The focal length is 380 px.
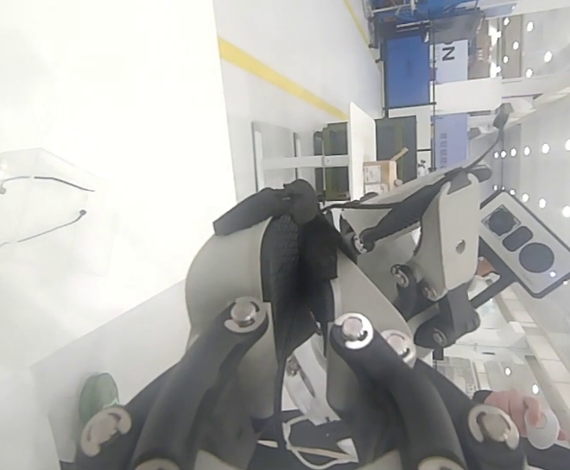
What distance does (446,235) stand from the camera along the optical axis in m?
0.140

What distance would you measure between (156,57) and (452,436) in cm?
55.2

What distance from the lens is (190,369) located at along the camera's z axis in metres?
0.084

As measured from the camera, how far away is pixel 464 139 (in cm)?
619.2

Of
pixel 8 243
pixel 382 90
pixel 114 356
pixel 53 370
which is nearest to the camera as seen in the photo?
pixel 8 243

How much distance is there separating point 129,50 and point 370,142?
7.327 ft

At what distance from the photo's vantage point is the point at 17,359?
0.348 m

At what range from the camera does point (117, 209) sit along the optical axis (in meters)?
0.452

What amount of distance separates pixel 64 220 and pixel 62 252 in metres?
0.031

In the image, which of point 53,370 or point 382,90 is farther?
point 382,90

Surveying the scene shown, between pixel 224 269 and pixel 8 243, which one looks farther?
pixel 8 243

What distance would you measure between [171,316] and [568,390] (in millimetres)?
6113

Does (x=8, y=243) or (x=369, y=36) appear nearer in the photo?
(x=8, y=243)

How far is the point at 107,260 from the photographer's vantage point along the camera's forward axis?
1.443 feet

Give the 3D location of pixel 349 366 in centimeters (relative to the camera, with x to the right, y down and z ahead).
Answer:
(1.5, 3.0, 8.7)

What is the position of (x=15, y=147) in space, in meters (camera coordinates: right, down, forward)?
(-0.228, -0.075, 0.344)

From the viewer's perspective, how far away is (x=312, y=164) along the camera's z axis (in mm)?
2329

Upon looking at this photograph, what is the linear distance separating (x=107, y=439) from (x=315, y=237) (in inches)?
2.93

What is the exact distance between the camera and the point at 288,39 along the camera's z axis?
287.8 centimetres

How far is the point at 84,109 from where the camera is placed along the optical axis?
408mm

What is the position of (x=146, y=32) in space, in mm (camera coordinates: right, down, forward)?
(-170, -253, 489)

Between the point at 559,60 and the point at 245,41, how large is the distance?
6.229 metres

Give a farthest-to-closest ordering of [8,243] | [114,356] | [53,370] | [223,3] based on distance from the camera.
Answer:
[223,3] → [114,356] → [53,370] → [8,243]
